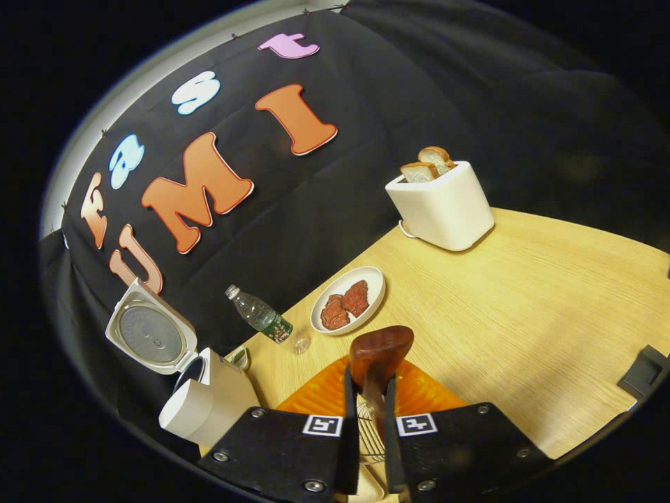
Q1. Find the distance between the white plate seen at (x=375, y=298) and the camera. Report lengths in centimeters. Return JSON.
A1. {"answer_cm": 39.3}

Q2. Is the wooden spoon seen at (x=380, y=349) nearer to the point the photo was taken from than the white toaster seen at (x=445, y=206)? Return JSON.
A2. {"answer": true}

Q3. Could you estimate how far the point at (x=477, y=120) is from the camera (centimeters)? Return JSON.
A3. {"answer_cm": 54.9}

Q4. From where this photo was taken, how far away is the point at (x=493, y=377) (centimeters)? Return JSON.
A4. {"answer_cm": 15.7}

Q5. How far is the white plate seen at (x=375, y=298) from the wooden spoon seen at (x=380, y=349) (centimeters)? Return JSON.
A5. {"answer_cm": 30.6}

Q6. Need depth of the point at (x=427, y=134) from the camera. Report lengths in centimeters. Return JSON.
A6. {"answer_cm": 65.3}

